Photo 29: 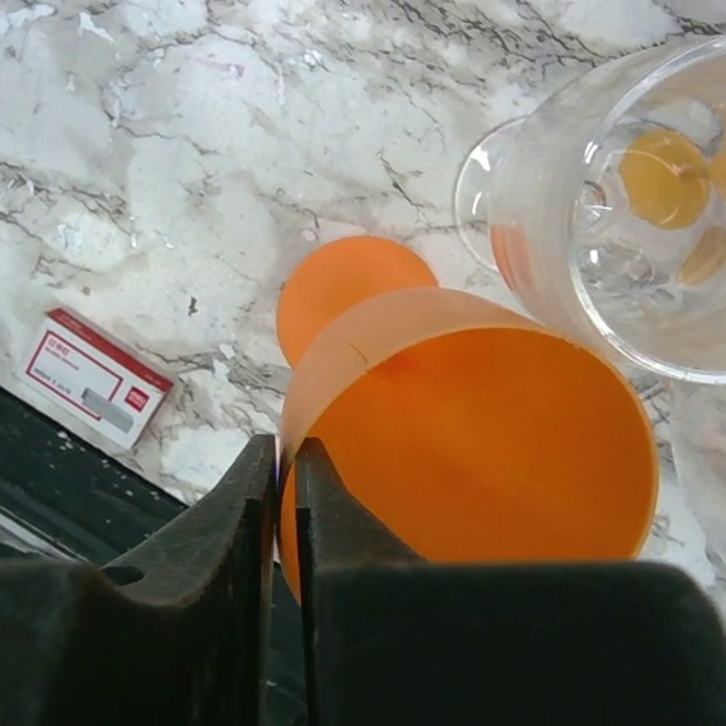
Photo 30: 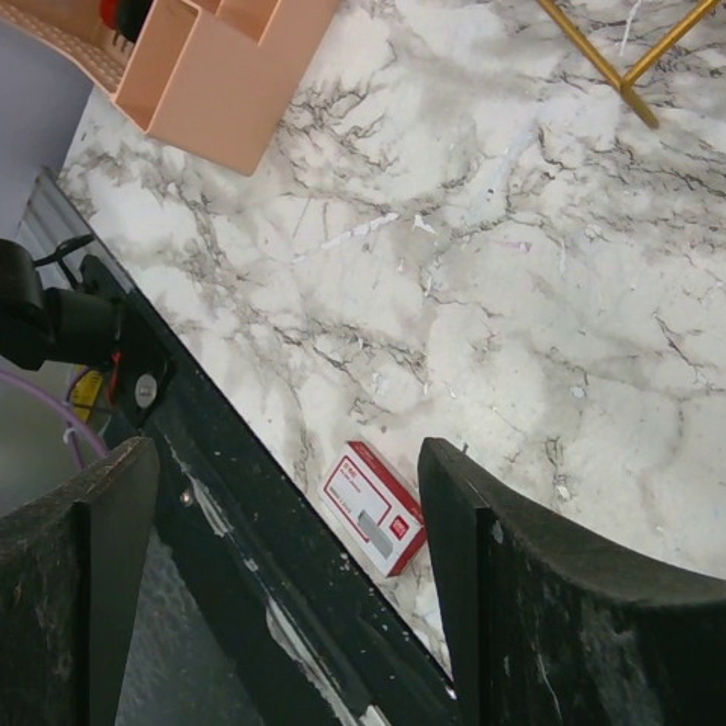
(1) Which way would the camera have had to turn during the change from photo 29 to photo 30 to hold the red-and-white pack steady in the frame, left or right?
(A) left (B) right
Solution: (B)
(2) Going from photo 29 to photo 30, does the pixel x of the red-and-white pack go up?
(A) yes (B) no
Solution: (A)
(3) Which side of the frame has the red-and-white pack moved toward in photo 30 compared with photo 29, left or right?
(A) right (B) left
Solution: (A)
